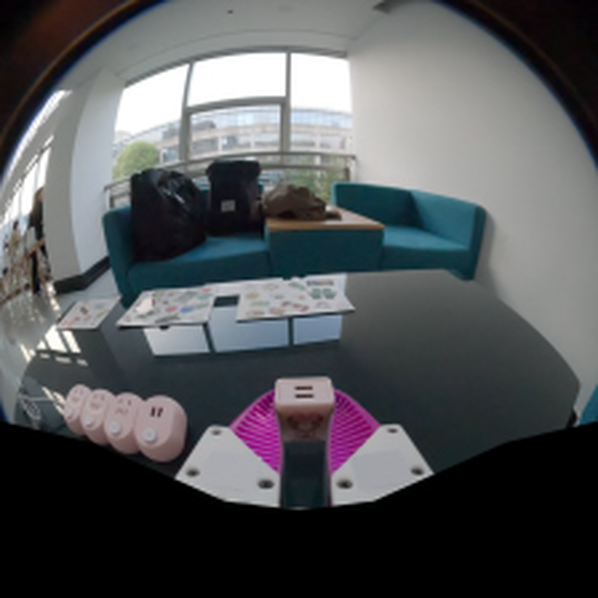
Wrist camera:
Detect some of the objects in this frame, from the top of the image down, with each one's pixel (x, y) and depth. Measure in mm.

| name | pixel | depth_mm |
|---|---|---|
| black backpack | [236, 196] | 1106 |
| brown bag | [289, 201] | 872 |
| black backpack | [169, 214] | 767 |
| teal sofa | [423, 230] | 1322 |
| teal sofa | [246, 254] | 823 |
| sticker sheet | [262, 300] | 445 |
| sticker sheet | [169, 305] | 430 |

